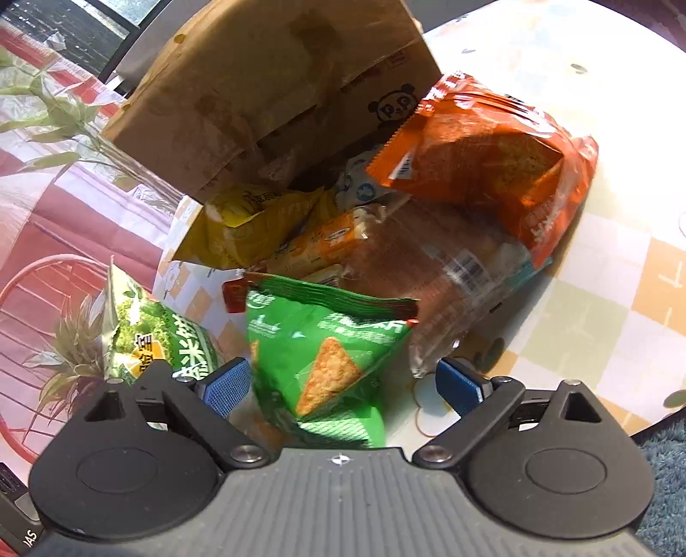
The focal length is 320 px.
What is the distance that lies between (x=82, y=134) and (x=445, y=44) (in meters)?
0.783

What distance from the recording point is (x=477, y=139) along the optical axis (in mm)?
152

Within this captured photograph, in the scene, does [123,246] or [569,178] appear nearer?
[569,178]

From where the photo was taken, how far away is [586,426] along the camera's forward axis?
52 mm

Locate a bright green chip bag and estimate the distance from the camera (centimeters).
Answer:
(325, 356), 14.6 centimeters

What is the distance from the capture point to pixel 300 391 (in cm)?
14.7

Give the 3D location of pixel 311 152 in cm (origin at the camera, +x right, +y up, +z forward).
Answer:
(-2.8, 13.0, 29.8)

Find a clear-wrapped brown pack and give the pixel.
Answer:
(446,266)

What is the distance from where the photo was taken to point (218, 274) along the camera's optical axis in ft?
1.351

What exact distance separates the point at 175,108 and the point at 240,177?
0.106 m

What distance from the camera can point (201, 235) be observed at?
289 millimetres

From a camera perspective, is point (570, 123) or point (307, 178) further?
point (307, 178)

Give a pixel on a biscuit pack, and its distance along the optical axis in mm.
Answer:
[325,240], 269 mm

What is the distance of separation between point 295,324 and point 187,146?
0.234 metres

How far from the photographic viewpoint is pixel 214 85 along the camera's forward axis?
21.9 cm

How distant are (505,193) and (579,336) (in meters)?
0.095

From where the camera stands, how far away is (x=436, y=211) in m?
0.196

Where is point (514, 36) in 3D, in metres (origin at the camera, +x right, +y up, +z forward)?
(0.225, 0.319, 0.272)

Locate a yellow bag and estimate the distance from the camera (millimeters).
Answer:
(252, 227), 267 millimeters

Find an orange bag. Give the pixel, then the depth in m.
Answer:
[493, 163], 0.155 m

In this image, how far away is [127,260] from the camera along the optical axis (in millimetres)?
573

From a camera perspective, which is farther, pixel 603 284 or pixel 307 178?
pixel 307 178
